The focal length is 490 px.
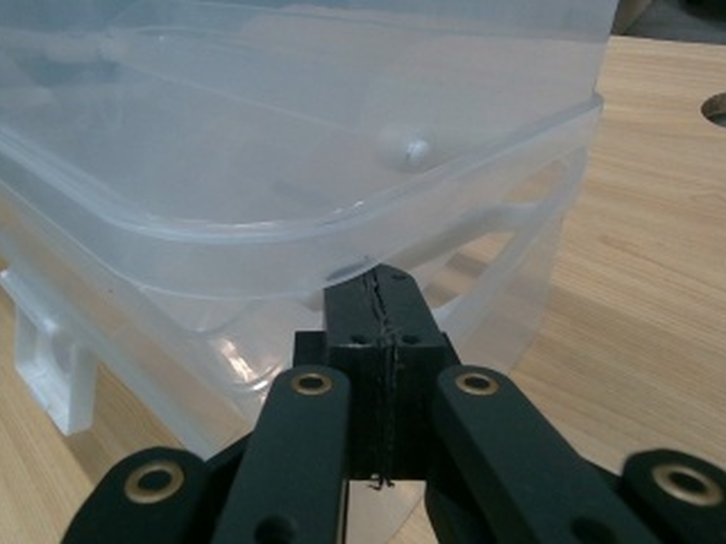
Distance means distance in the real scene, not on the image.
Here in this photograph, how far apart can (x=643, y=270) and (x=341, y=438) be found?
0.264 m

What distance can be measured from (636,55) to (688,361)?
0.297 metres

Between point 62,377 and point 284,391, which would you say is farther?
point 62,377

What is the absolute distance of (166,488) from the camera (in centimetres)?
5.4

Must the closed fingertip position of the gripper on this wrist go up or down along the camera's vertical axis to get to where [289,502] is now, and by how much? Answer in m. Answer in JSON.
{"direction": "down", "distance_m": 0.017}

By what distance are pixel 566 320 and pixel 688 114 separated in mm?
203

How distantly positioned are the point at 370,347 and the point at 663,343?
0.219 metres

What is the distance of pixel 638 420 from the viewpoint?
0.732 ft

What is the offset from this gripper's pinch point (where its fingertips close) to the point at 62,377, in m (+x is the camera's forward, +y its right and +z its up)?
(0.092, -0.131, -0.040)

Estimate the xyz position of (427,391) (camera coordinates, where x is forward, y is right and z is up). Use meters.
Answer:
(0.082, 0.010, -0.019)

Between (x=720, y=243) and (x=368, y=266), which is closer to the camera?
(x=368, y=266)

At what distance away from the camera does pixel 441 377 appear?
0.076 m

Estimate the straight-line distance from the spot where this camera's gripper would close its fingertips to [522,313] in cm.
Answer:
14.8

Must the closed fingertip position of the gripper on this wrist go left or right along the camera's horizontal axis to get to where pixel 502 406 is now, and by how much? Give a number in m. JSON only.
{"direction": "right", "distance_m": 0.019}

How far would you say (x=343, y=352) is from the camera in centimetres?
8.0

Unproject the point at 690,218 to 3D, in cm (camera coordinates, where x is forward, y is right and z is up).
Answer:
(29.4, 18.5, 3.0)

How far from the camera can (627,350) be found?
0.247 m

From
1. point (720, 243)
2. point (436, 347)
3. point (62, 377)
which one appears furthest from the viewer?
point (720, 243)

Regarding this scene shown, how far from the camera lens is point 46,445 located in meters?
0.263

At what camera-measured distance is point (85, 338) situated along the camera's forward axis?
191 millimetres

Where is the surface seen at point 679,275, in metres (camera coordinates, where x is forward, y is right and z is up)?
(0.270, 0.164, -0.002)

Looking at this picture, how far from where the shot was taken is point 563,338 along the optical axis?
256mm

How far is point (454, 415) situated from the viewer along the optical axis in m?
0.067

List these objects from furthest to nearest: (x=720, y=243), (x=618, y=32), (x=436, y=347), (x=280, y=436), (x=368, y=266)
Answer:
(x=618, y=32)
(x=720, y=243)
(x=368, y=266)
(x=436, y=347)
(x=280, y=436)

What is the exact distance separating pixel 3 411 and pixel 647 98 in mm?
490

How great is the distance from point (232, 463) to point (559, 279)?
9.90 inches

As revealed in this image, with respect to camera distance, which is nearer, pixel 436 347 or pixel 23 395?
pixel 436 347
